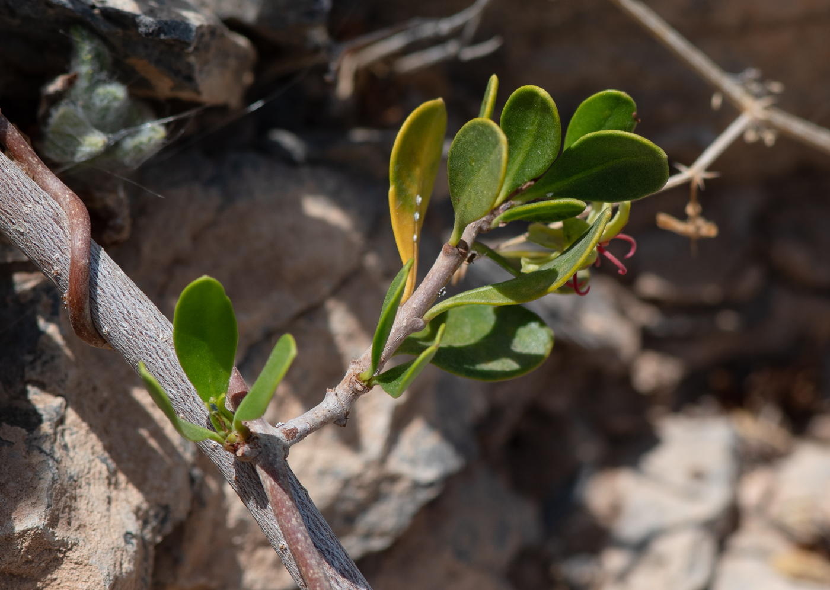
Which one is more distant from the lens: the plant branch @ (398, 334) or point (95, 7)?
point (95, 7)

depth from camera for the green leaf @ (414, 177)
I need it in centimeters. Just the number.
11.8

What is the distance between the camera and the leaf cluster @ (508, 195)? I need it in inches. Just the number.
4.5

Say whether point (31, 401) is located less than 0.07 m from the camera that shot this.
no

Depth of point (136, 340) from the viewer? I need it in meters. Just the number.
0.111

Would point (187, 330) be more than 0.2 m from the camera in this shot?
no

